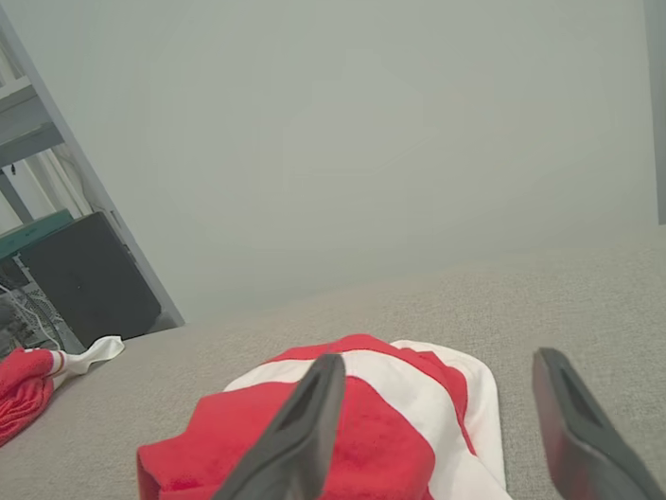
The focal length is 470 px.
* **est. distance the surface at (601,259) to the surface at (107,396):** 19.8 inches
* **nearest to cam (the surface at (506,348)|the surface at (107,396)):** the surface at (506,348)
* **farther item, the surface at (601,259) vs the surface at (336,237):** the surface at (336,237)
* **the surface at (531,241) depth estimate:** 29.9 inches
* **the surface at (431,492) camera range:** 7.3 inches
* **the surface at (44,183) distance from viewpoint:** 125.8 inches
